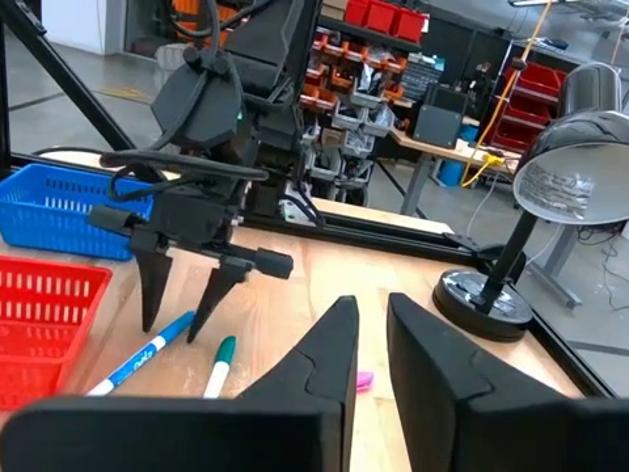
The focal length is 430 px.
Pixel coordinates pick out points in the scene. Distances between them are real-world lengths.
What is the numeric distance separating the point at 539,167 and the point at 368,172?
1921 mm

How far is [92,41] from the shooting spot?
459.7 cm

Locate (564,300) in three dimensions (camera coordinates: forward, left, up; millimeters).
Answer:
(2725, -1651, -429)

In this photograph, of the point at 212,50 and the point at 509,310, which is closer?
the point at 212,50

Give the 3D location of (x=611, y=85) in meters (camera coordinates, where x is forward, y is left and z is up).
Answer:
(0.409, -0.296, 0.150)

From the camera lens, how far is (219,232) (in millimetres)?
372

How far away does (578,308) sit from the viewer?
2.68 m

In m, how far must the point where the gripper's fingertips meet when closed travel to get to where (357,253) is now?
0.53

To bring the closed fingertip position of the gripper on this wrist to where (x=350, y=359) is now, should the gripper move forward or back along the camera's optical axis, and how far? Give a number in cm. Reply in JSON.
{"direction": "back", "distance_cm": 3.9}

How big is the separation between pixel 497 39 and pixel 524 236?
4.58m

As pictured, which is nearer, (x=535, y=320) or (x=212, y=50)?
(x=212, y=50)

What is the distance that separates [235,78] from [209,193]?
0.295 ft

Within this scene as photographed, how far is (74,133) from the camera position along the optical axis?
3.03m

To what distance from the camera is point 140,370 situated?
0.35 metres

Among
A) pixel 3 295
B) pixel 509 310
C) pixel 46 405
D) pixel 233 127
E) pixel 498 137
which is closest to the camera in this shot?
pixel 46 405

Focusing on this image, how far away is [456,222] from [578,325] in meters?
1.30

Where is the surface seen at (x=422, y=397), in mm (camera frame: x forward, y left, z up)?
(76, -20, -29)

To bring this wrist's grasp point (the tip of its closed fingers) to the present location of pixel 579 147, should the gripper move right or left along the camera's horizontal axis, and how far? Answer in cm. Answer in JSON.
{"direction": "right", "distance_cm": 25.1}

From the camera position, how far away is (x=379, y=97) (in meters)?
2.11

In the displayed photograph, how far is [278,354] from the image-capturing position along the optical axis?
0.40 metres

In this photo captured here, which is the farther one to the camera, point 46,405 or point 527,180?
point 527,180

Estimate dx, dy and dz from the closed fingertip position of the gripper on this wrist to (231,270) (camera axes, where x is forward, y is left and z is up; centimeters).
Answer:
(25.5, 8.5, -1.1)

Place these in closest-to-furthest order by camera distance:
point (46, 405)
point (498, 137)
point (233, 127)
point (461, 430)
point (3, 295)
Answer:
point (46, 405)
point (461, 430)
point (233, 127)
point (3, 295)
point (498, 137)

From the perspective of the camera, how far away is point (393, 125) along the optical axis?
2.36 meters

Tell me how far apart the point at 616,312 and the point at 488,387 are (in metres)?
3.40

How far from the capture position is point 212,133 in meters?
0.31

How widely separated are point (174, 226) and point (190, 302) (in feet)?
0.44
